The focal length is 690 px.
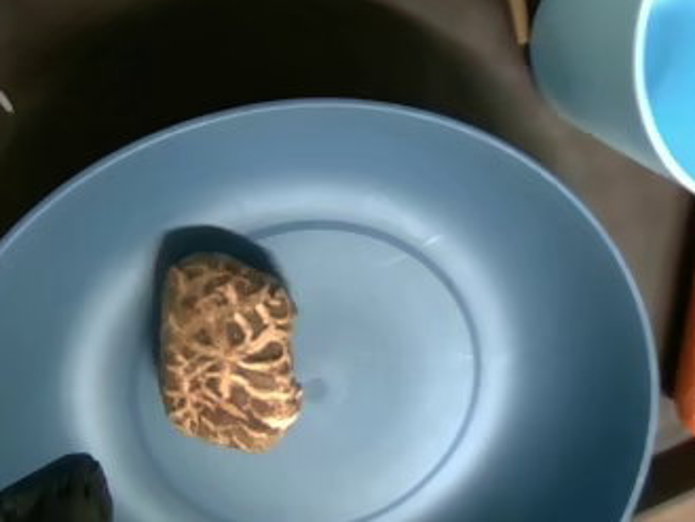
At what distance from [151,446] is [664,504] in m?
0.201

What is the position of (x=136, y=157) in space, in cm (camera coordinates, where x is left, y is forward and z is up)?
(4.9, 16.6, 2.4)

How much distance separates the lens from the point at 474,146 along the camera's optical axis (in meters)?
0.178

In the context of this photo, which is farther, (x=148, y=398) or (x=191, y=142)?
(x=148, y=398)

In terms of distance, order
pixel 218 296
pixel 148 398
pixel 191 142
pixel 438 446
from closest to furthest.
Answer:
pixel 191 142 → pixel 218 296 → pixel 148 398 → pixel 438 446

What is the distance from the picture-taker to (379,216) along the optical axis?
22.5cm

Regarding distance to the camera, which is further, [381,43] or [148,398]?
[148,398]

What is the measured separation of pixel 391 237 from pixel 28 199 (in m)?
0.109

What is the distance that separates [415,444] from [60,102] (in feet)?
0.531

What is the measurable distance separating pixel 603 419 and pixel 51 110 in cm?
19.0

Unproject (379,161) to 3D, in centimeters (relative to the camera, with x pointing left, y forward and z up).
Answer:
(-1.0, 20.5, 3.0)

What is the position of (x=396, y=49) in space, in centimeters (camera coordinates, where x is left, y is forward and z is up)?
(-1.5, 21.0, 6.5)

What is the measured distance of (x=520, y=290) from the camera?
22.8 cm

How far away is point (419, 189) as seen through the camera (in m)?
0.216

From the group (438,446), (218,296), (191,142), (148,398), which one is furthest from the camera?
(438,446)

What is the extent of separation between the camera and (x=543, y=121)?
0.222 m

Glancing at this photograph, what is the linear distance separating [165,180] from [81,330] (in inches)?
2.22

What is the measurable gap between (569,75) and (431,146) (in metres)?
0.042

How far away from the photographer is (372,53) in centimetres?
21.0

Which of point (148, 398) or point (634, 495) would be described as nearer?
point (634, 495)

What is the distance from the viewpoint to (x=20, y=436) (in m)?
0.204

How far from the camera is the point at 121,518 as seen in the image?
0.236m

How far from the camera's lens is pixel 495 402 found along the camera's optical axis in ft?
0.823
